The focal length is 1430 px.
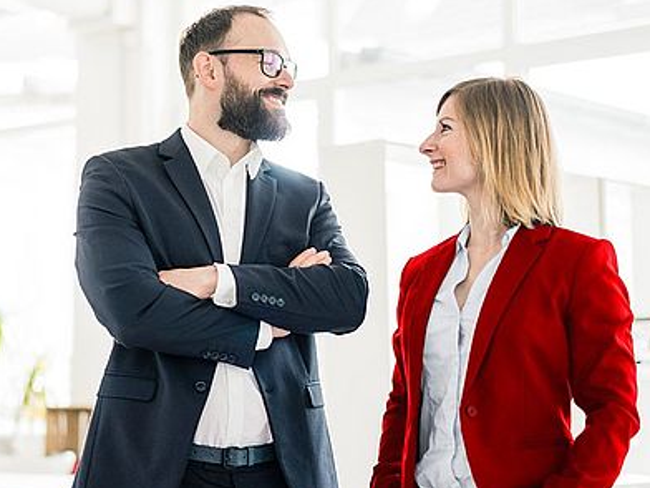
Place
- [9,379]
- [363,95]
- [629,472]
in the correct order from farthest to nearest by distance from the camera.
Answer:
[9,379] > [363,95] > [629,472]

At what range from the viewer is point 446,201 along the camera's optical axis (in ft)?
15.4

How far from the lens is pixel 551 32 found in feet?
20.9

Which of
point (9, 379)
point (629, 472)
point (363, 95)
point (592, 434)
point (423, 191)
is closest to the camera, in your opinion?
point (592, 434)

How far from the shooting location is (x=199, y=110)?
2670 mm

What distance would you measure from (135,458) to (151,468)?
0.04m

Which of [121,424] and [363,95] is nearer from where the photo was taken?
[121,424]

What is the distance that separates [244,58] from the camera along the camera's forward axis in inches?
104

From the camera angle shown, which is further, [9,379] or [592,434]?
[9,379]

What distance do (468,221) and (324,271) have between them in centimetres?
27

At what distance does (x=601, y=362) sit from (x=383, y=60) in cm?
473

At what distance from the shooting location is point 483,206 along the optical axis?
97.7 inches

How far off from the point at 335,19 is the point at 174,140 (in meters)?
4.55

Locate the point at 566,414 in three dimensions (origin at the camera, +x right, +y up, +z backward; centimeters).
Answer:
(40, -28, -236)

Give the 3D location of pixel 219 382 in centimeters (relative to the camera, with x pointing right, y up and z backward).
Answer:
(-18, -24, -245)

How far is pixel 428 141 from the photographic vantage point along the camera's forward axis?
8.29 ft

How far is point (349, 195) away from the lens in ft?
13.5

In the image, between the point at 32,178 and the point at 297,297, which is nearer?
the point at 297,297

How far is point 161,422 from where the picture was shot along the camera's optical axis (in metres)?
2.37

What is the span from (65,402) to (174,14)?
7.51 ft

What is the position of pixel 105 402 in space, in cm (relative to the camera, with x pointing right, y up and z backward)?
(-38, -27, -243)

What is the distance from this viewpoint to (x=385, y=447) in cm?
255

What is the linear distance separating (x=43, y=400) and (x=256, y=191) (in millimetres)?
5528
